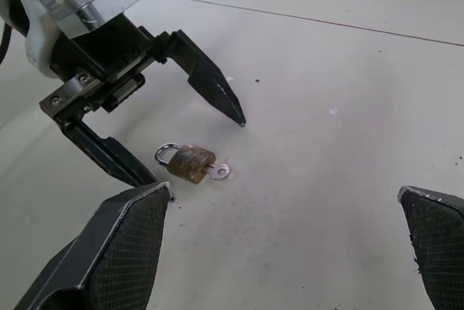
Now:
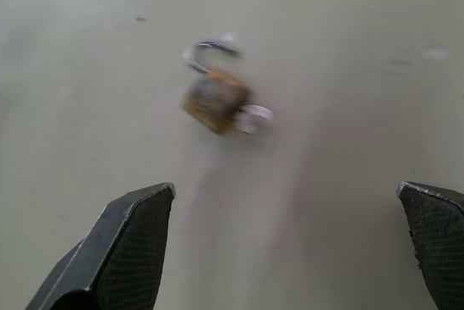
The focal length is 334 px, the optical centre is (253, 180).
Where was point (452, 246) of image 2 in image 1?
on the gripper
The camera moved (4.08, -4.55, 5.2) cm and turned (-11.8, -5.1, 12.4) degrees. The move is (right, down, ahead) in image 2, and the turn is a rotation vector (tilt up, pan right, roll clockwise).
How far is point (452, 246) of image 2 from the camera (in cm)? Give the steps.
Match in image 1: it moves with the camera, so can't triangulate
Estimated depth ≈ 7.3 cm
